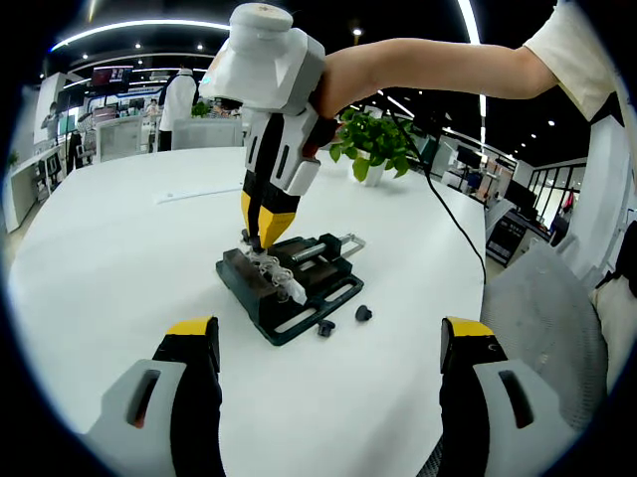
I'd like the distance from the camera to the spot at <310, 141>. Answer in m. Number only.
Answer:
0.145
am i right that the spot at <279, 215> is further from camera than the spot at <472, 311>
Yes or no?
Answer:
no
Say the depth of the spot at <455, 193>. Answer in m. Number only.
Answer:
1.303
State how much farther from the camera the spot at <451, 269> is than the spot at <394, 311>. Answer in m. Number only.
Answer:
0.129
